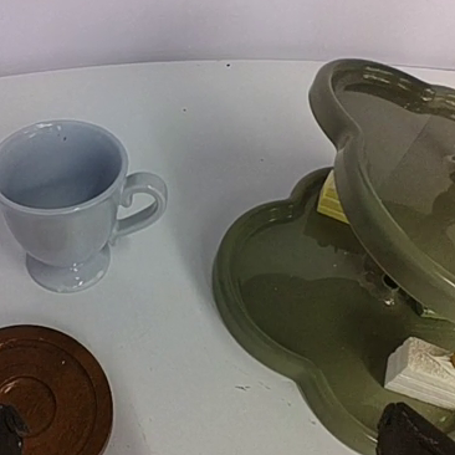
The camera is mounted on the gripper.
> Which way does the small cake at x=425, y=372 travel if it's shoved inward, toward the photo's middle, left or right?
Left.
> From the viewpoint of someone looking back toward the camera, is the pale blue cup at x=60, y=182 left of the small cake at x=425, y=372?
No.
